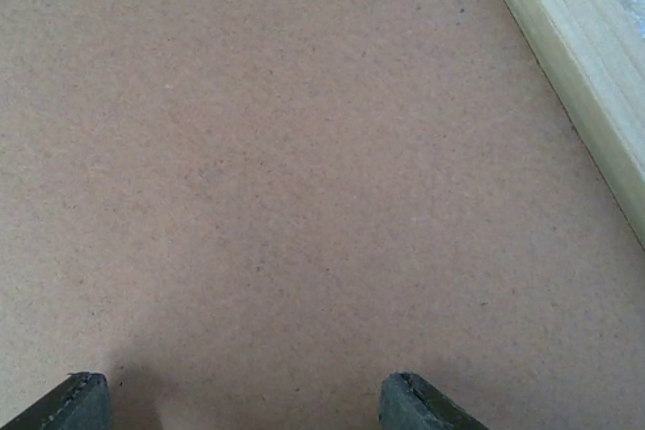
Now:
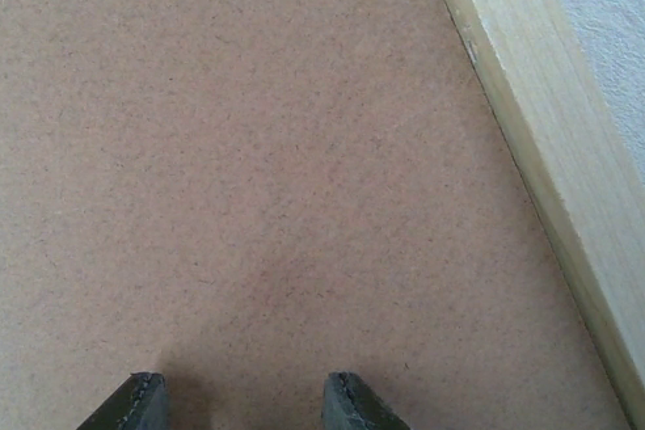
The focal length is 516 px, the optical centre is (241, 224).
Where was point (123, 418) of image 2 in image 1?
on the gripper
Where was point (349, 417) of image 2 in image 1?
on the gripper
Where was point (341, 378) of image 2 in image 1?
on the gripper
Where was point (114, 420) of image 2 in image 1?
on the gripper
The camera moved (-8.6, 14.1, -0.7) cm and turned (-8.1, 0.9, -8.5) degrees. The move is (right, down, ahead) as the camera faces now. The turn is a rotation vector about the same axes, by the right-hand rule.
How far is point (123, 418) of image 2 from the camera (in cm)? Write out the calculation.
Match in image 1: it moves with the camera, so can't triangulate
Depth by eye ≈ 7.3 cm
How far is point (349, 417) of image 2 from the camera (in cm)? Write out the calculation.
Match in image 1: it moves with the camera, so can't triangulate
Depth by eye ≈ 7.3 cm
